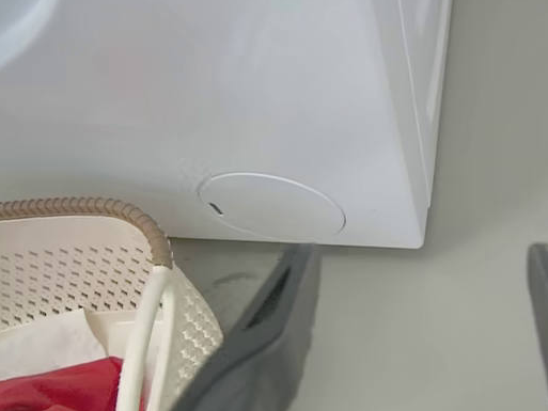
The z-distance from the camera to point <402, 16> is 308 mm.
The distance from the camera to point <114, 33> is 301 mm.
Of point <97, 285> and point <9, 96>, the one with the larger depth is point <97, 285>.
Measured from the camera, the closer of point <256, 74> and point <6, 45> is point <256, 74>.
